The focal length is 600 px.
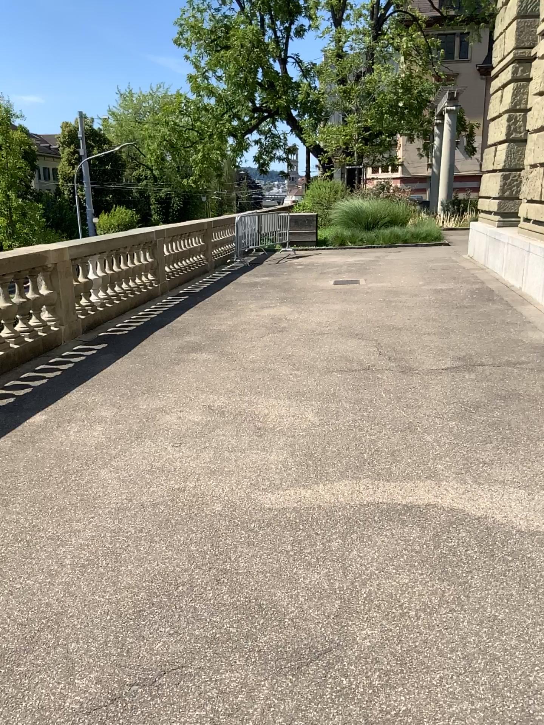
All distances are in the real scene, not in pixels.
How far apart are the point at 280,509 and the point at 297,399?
5.32ft

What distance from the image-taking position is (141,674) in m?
2.01

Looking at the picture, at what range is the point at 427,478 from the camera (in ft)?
10.8

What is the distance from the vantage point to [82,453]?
389cm

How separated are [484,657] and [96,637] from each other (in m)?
1.36

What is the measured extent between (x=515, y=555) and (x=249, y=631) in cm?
118

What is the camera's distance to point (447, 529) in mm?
2758

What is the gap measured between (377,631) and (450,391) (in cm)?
267

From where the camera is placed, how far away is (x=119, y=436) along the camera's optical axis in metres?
4.15

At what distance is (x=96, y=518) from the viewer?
3033 millimetres

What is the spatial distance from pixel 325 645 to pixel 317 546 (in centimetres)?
61

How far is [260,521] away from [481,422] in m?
1.80

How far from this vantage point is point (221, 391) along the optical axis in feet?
16.2

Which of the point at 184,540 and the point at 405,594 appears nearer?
the point at 405,594

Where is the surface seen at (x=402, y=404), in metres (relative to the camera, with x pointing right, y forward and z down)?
(0.95, 4.34, 0.36)

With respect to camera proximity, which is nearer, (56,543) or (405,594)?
(405,594)

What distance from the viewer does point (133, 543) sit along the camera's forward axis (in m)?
2.78

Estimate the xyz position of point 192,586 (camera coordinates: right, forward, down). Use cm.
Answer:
(-32, 245, 94)

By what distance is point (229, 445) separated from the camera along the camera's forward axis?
389cm

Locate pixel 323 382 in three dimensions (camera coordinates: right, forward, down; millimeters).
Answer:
(425, 4910, 227)
